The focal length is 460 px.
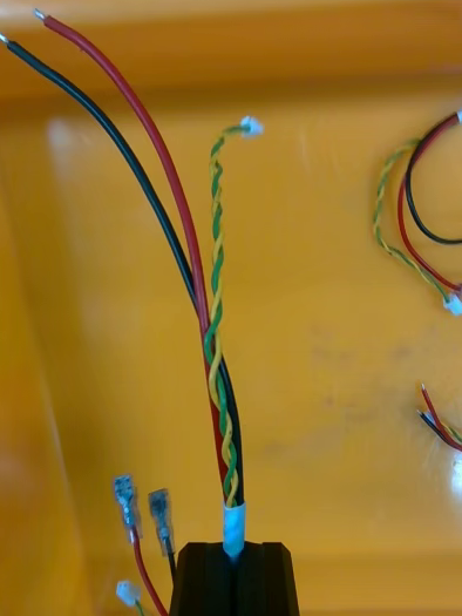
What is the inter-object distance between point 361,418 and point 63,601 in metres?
0.17

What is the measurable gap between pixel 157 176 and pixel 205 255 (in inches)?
1.41

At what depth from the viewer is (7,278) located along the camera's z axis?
0.19 meters

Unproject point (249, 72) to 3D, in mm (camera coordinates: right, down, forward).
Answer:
(6, -82, 165)

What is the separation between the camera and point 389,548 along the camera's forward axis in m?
0.23

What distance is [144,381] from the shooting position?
21.0 cm

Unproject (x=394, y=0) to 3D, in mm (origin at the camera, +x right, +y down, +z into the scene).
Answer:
(38, -71, 109)

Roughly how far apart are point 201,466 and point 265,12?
18.5 cm

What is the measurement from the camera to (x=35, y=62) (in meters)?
0.13

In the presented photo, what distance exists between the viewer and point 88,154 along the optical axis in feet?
0.60

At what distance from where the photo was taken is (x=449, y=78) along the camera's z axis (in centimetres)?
16.9

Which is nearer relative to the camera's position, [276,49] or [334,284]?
[276,49]

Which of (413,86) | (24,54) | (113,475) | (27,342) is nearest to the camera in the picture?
(24,54)

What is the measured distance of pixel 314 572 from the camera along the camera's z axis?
23.8 cm

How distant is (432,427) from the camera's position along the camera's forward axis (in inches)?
8.20

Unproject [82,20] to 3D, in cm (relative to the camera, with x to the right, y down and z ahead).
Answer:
(-3.5, -6.8, 11.3)

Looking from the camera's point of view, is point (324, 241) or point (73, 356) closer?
point (324, 241)

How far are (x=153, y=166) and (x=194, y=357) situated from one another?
0.08 m

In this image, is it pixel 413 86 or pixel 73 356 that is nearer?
pixel 413 86

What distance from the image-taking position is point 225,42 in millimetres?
132

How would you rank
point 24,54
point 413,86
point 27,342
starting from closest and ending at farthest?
point 24,54 → point 413,86 → point 27,342

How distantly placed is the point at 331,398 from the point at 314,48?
13.7 centimetres

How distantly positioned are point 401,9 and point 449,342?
131 mm
